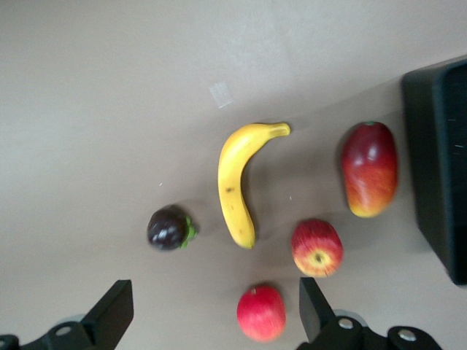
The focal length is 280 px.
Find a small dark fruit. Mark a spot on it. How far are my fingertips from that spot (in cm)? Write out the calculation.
Where the fingertips would meet: pixel (218, 285), depth ≈ 16.4 cm
Small dark fruit: pixel (169, 228), depth ≈ 39.1 cm
Ahead = object depth − fingertip depth = 39.1 − 16.4 = 22.7 cm
Right of the fingertips ≈ -8.1 cm
Down from the fingertips ≈ 0.8 cm
Straight-line distance = √(ahead² + right² + down²) = √(22.7² + (-8.1)² + 0.8²) = 24.1 cm
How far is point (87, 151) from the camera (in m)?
0.419
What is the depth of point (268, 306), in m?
0.418
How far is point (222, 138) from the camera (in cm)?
38.7
